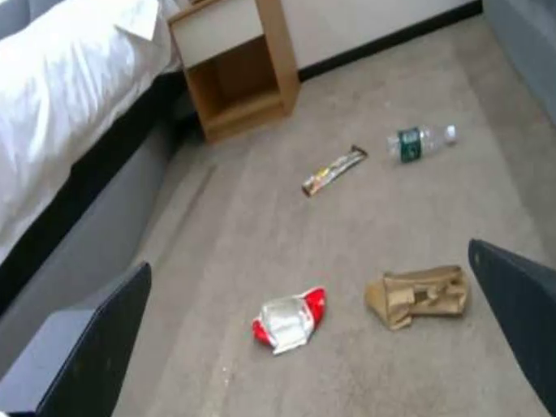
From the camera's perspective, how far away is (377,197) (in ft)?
3.351

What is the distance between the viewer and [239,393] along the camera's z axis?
74.0 cm

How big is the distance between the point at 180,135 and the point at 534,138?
1595 millimetres

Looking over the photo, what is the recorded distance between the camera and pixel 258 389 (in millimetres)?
730

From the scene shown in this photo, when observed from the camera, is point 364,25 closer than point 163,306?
No

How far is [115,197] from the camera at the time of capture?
128.6 centimetres

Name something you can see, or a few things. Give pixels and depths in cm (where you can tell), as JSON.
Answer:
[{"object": "small clear bottle", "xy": [422, 142]}, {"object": "long snack wrapper", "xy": [334, 169], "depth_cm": 120.1}, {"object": "red-and-white wrapper", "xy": [289, 319], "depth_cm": 78.6}]

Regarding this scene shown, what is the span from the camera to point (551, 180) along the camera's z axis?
0.821 metres

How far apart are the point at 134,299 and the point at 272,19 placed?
1.657m

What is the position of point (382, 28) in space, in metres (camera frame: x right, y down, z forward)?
(0.465, -0.599, 1.781)

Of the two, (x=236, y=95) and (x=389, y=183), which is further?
(x=236, y=95)

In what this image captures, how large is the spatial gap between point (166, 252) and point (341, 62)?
109.1 centimetres

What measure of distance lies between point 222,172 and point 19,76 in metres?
0.692

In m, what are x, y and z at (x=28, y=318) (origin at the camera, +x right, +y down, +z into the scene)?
(-0.599, 0.198, 0.951)

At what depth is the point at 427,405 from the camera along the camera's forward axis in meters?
0.588

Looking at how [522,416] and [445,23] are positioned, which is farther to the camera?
[445,23]

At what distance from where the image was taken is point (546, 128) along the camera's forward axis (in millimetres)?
947

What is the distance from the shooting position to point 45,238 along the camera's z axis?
3.424 feet
